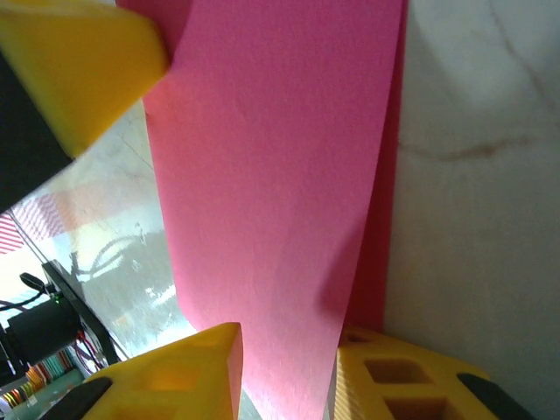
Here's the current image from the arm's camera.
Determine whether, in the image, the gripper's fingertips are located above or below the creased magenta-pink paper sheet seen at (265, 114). below
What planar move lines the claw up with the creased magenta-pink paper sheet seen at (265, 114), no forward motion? 0.2 inches to the left, 2.2 inches up
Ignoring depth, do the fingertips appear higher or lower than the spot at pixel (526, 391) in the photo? higher
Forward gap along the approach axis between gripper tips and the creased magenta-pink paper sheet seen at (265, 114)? about 0.7 inches
